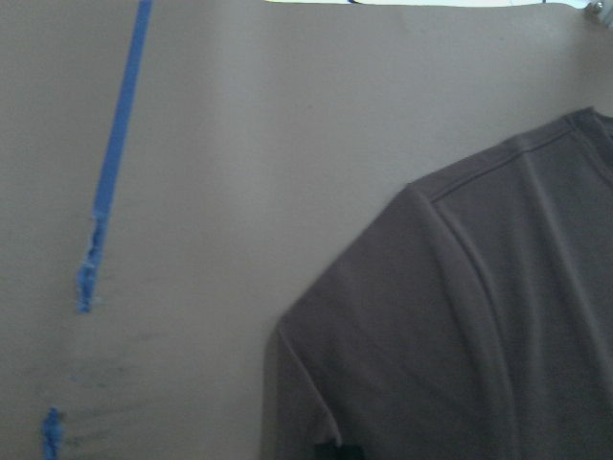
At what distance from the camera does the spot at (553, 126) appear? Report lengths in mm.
301 mm

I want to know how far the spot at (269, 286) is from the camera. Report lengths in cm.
23.2 cm

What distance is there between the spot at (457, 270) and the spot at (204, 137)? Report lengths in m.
0.168 m

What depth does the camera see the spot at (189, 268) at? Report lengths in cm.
23.3 cm

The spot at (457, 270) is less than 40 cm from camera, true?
yes

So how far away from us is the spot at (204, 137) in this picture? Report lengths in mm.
273 mm

